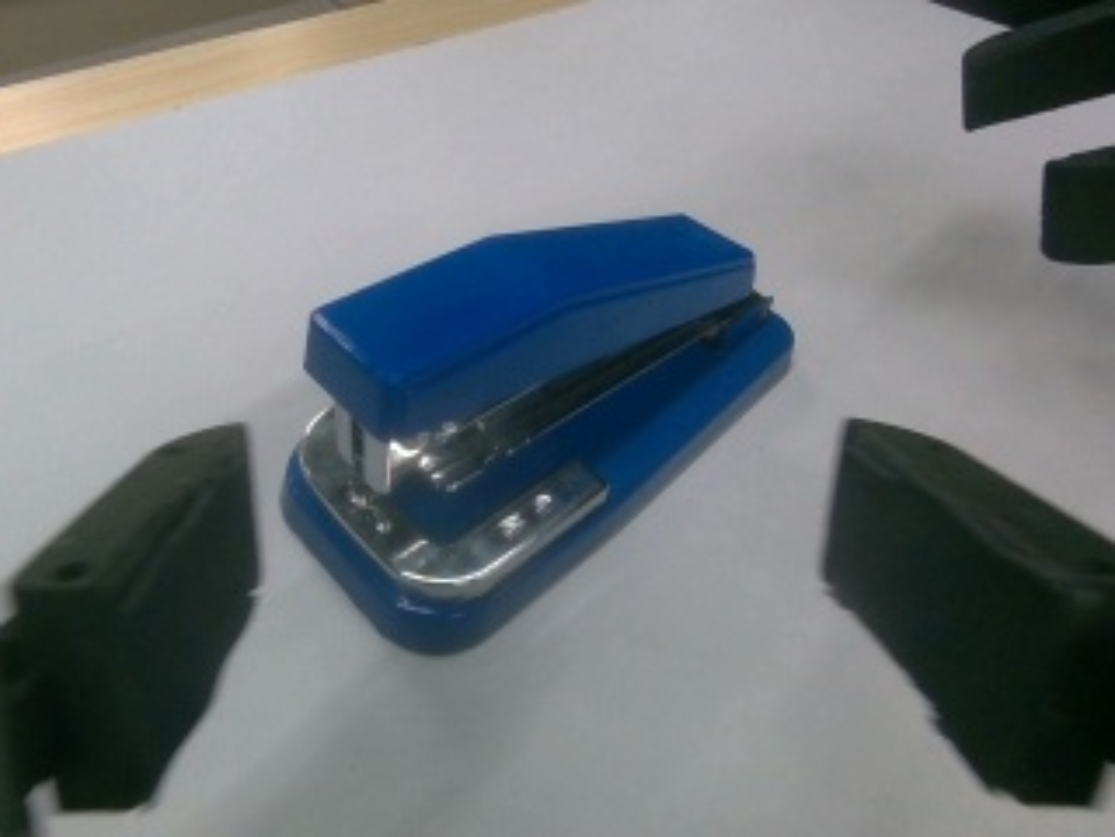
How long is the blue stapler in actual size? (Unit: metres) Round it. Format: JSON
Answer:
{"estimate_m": 0.12}
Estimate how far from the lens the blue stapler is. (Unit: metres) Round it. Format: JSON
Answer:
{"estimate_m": 0.13}
